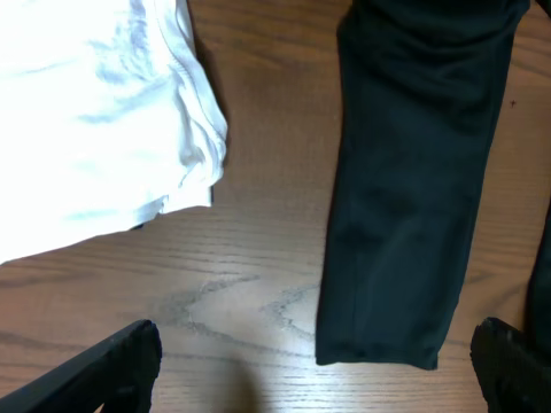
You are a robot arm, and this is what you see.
Input: How far is the black trousers at <424, 47> from the fingertips, broken down into sideways, up-down and forward-back in centimetres?
Output: 9.1 cm right, 5.5 cm up, 27.7 cm forward.
Input: How far would my fingertips travel in a straight line to get to the white garment at <87, 124> in centimetres?
Output: 22.3 cm.
